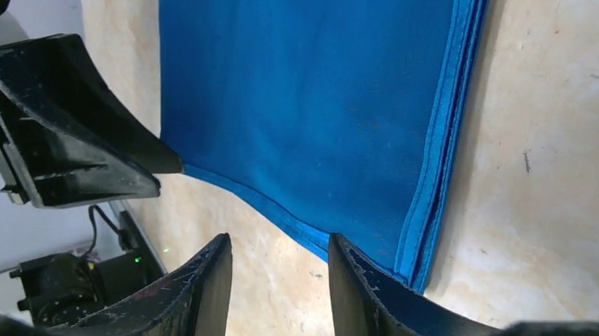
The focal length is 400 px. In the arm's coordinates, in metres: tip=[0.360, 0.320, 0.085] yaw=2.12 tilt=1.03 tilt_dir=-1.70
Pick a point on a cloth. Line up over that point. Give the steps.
Cloth: at (318, 49)
Spot straight below the gripper: (387, 206)
Gap right in the image ~ -0.048 m
Gap up in the image ~ 0.071 m
Image right, in the arm's axes = (cos(yaw), sin(yaw)) = (cos(2.12), sin(2.12)) = (-0.522, 0.853)
Image up, in the arm's axes = (-sin(yaw), cos(yaw)) = (-0.853, -0.522)
Move = gap right * image right + gap up * image up = -0.048 * (-0.522, 0.853) + 0.071 * (-0.853, -0.522) = (-0.036, -0.078) m
New position = tip + move = (0.360, 0.320) + (-0.036, -0.078) = (0.324, 0.242) m
Length of the move = sqrt((-0.036)**2 + (-0.078)**2) = 0.086 m
Already lined up (within 0.02 m)? 0.086 >= 0.02, so no
